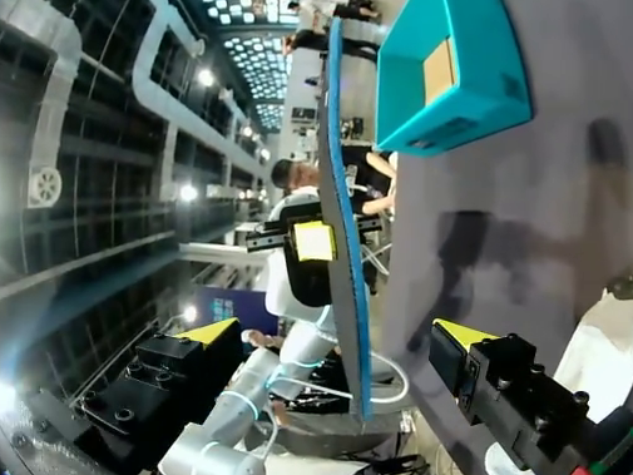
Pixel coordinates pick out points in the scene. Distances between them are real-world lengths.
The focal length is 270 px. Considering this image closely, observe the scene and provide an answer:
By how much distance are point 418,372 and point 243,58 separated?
27.525 feet

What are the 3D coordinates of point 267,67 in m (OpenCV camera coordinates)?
(-1.524, -4.933, 6.462)

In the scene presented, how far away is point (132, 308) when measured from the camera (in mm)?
5164

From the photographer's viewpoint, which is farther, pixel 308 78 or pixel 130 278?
pixel 308 78

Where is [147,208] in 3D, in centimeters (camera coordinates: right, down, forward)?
(-423.5, -66.9, 558.5)

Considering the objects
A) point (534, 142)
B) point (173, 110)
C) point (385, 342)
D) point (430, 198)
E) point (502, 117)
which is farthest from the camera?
point (173, 110)

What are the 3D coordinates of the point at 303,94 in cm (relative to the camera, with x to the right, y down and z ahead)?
(-40.0, -387.3, 644.3)

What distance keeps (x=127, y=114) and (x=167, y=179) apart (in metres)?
2.197

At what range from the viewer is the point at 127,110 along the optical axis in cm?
419.0

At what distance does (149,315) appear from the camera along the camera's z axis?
5.812 meters

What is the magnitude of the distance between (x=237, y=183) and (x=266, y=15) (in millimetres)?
5011

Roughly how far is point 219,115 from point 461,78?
8.356 meters

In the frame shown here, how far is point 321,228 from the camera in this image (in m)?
0.164

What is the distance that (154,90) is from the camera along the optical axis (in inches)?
184.20

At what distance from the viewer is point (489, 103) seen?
10.16 inches

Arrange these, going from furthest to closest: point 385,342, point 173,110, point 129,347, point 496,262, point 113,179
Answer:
1. point 173,110
2. point 129,347
3. point 113,179
4. point 385,342
5. point 496,262

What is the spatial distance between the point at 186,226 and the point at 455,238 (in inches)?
302.66

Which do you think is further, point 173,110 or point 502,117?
point 173,110

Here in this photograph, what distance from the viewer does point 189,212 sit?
7047 millimetres

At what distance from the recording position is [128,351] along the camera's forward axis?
4.875 metres

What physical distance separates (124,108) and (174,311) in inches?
220.34

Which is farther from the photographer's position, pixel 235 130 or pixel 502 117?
pixel 235 130

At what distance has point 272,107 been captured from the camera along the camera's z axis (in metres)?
7.212
